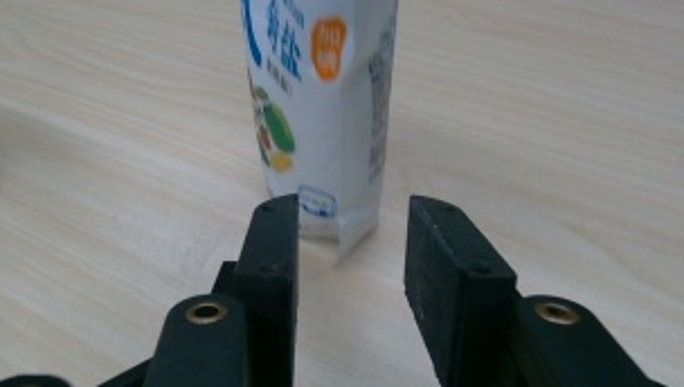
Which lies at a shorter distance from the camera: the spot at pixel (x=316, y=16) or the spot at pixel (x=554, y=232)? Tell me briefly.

I'd say the spot at pixel (x=316, y=16).

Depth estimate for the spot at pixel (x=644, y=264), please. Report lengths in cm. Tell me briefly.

About 22.6 cm from the camera.

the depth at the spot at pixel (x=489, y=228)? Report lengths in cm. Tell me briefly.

23.6 cm.

